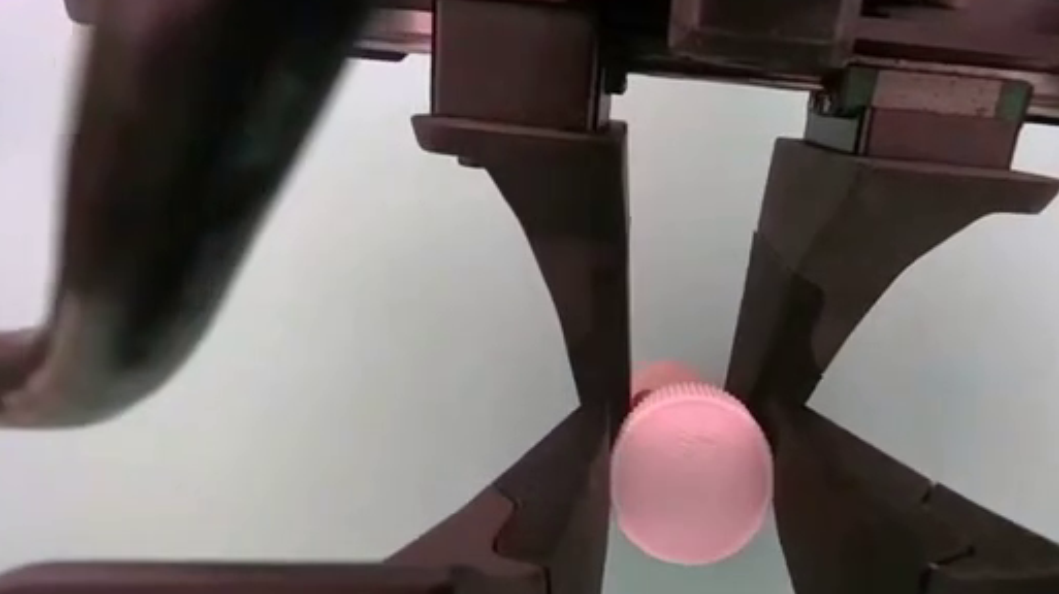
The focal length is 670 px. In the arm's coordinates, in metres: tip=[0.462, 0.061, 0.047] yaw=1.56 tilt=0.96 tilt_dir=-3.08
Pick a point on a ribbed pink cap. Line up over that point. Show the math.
Ribbed pink cap: pixel (692, 458)
Going straight down, the gripper lands at: (684, 423)
Error right in the picture ≈ 0.001 m
Error up in the picture ≈ -0.009 m
Picture right, in the arm's axes = (cos(yaw), sin(yaw)) = (cos(1.56), sin(1.56)) = (0.011, 1.000)
Picture up, in the arm's axes = (-sin(yaw), cos(yaw)) = (-1.000, 0.011)
Move = error right * picture right + error up * picture up = 0.001 * (0.011, 1.000) + (-0.009) * (-1.000, 0.011) = (0.009, 0.001) m
Goal = tip + move = (0.462, 0.061) + (0.009, 0.001) = (0.471, 0.062) m
Distance to move = sqrt(0.009^2 + 0.001^2) = 0.009 m
Lined up before moving (within 0.02 m)? 0.009 < 0.02, so yes
